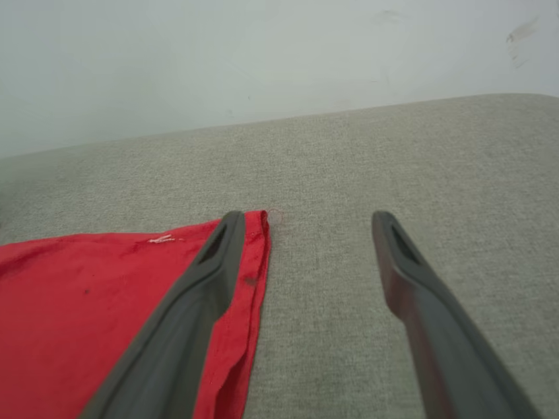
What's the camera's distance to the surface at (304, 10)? 45.6 cm
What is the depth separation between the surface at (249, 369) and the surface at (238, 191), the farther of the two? 11.5 cm
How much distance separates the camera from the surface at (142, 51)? 51.0 cm
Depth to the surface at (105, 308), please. 21.6 cm
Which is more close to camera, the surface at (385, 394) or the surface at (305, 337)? the surface at (385, 394)
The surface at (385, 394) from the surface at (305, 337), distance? 5.0 cm
